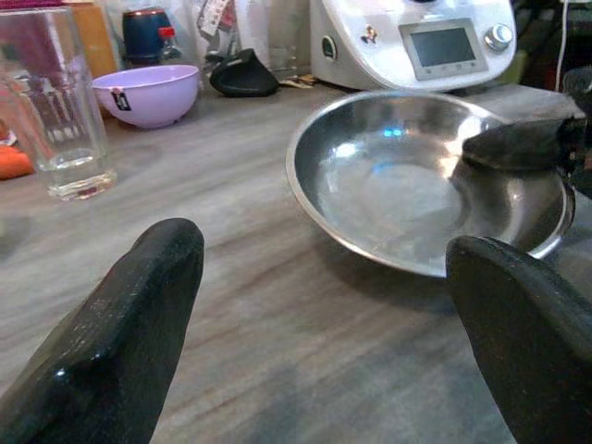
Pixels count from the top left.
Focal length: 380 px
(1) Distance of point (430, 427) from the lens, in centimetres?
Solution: 13.2 centimetres.
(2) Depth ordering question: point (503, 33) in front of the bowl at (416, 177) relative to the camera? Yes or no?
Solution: No.
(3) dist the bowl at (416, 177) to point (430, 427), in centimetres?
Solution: 16.5 centimetres.
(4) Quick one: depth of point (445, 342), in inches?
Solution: 6.4 inches.
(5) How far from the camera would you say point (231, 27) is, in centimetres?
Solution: 57.5 centimetres.
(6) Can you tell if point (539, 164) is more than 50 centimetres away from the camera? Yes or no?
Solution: No.
